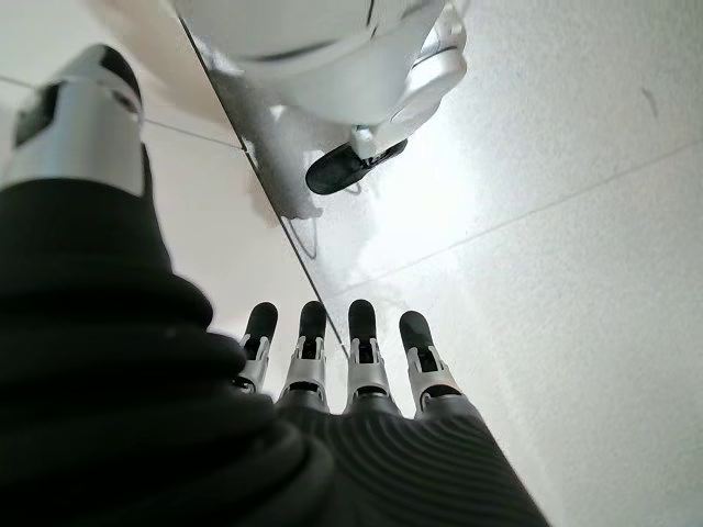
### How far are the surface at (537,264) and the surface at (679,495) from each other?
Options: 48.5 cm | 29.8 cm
48.5 cm

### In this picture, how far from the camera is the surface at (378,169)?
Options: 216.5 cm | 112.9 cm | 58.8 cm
58.8 cm

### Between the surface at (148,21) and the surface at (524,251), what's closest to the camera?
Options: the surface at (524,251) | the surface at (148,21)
the surface at (148,21)

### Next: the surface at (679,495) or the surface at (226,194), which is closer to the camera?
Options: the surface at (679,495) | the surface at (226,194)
the surface at (226,194)

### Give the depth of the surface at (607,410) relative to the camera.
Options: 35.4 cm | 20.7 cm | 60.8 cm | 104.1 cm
60.8 cm

